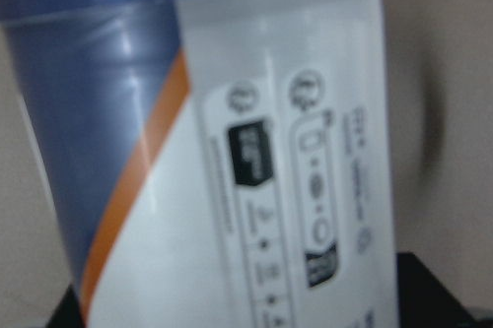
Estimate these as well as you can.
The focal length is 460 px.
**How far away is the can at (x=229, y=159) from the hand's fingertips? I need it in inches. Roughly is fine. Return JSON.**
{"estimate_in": 4}

